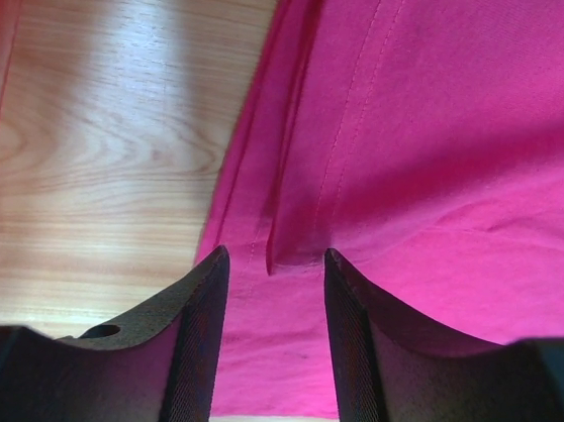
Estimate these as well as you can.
How far apart are the spot at column 172, row 87 and the spot at column 388, row 238 in real space, point to point?
=> 11 centimetres
Camera distance of the spot at column 241, row 310?
=> 21 centimetres
What's the distance from my viewpoint to the spot at column 172, row 87?
=> 12 centimetres
Let me know the depth of the spot at column 464, row 377.
=> 4 centimetres
the depth at the spot at column 388, row 238?
=> 17 centimetres
How much depth separates the spot at column 49, row 360 from the spot at column 9, row 110?
=> 9 centimetres
